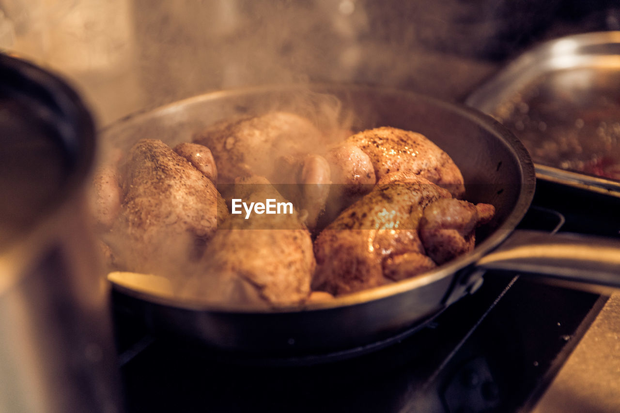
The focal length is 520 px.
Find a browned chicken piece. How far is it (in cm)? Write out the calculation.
Position in the image: (394, 234)
Endpoints: (317, 265), (488, 205)
Size in pixels = sqrt((488 - 317)^2 + (265 - 205)^2) = 181 px
Actual size: about 12.7 cm
Depth = focal length * actual size / size in pixels = 520 * 12.7 / 181 = 36.5 cm
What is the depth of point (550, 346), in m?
0.365
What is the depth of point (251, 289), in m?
0.329
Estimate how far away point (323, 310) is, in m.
0.281
